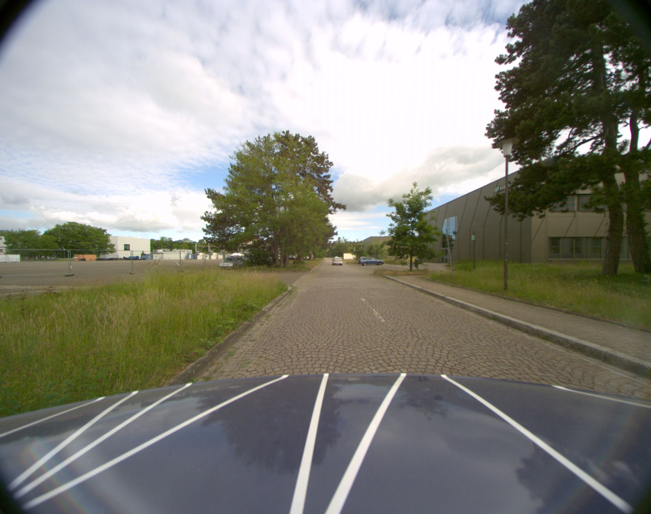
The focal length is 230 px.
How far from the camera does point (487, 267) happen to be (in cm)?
2030

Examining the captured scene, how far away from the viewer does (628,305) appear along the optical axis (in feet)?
20.9

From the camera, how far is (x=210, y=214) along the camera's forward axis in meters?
27.9

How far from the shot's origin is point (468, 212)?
103ft

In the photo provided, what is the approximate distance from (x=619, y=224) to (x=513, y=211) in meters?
4.80

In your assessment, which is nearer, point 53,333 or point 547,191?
point 53,333

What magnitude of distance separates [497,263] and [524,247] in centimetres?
402

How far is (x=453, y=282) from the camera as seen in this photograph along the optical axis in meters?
11.4

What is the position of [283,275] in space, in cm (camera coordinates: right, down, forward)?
(-377, 137, 2001)

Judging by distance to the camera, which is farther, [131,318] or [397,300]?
[397,300]

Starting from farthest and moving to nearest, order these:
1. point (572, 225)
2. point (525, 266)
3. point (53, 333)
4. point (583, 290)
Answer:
point (572, 225) → point (525, 266) → point (583, 290) → point (53, 333)

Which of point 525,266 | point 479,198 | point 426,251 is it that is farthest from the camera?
point 479,198

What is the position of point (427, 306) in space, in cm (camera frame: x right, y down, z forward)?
(343, 161, 781)

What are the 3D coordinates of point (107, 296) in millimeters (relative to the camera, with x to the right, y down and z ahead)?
(-6340, 1073, 6619)

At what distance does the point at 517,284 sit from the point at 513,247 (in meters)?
18.2

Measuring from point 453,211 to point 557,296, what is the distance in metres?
32.3

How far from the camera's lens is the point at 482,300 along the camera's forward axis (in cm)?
800

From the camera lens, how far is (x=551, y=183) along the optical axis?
385 inches

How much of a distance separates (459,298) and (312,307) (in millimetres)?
5569

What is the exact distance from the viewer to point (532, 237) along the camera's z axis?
21.6 meters

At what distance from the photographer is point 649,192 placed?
253 inches

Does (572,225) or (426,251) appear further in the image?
(572,225)

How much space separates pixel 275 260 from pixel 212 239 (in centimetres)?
881
